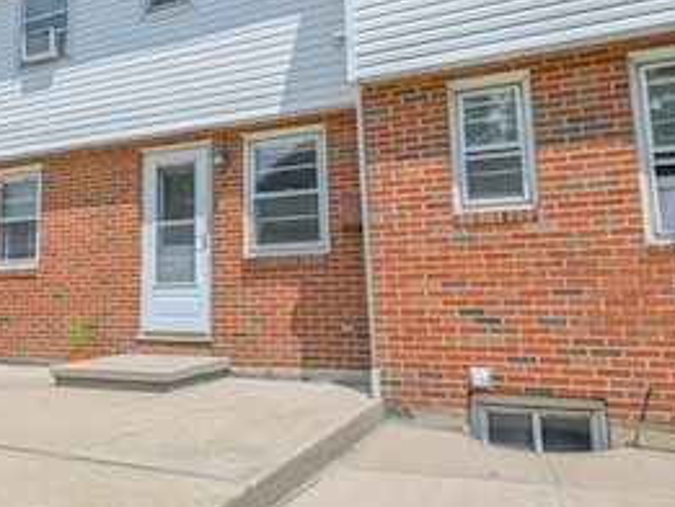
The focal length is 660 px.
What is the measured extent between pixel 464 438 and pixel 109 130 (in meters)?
5.02

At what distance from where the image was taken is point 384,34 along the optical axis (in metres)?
5.81

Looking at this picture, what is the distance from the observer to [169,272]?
7.35 metres

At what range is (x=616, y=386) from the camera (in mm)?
5278

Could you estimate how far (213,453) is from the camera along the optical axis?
11.9ft

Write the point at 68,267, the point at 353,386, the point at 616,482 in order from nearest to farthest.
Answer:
the point at 616,482 → the point at 353,386 → the point at 68,267

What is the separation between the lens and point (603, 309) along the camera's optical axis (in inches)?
210

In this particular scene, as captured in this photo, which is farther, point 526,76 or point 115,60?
point 115,60

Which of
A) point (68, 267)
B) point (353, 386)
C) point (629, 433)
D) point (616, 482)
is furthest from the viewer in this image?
point (68, 267)

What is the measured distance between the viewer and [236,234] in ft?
23.2

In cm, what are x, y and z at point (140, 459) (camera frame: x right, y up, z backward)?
(-106, -108, -343)

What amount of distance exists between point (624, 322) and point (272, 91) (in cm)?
373

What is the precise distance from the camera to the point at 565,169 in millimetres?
5479

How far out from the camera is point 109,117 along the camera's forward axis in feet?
24.4

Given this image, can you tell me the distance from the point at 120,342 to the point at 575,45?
5.38m

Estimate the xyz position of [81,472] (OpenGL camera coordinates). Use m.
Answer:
(-1.30, -1.10, -3.21)

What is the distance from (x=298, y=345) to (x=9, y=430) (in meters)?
3.23

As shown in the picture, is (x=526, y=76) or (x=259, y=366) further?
(x=259, y=366)

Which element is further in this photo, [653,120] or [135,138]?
[135,138]

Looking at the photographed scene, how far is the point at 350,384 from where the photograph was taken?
6512 millimetres

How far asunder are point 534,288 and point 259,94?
3.26 m

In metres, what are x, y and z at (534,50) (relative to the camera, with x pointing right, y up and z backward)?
(1.43, 1.58, -5.43)

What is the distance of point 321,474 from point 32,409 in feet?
7.50
